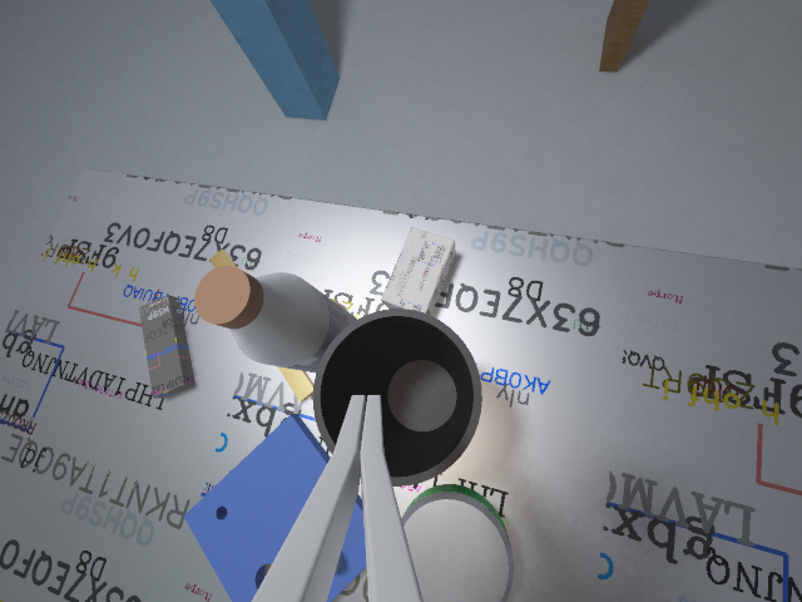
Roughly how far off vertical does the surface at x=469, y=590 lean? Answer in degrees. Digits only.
90
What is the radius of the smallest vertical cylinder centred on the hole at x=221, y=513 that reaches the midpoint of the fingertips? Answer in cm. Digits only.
20
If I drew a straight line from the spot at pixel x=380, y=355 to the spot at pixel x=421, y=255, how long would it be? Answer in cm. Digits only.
10
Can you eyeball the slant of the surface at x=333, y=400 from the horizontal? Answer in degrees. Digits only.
88
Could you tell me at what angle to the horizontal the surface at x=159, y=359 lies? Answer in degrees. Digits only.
0
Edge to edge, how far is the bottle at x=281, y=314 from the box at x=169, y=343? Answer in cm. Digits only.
12
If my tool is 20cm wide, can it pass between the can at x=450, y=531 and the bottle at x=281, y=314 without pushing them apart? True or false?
false
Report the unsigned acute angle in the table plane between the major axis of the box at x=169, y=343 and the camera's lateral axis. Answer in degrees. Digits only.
69
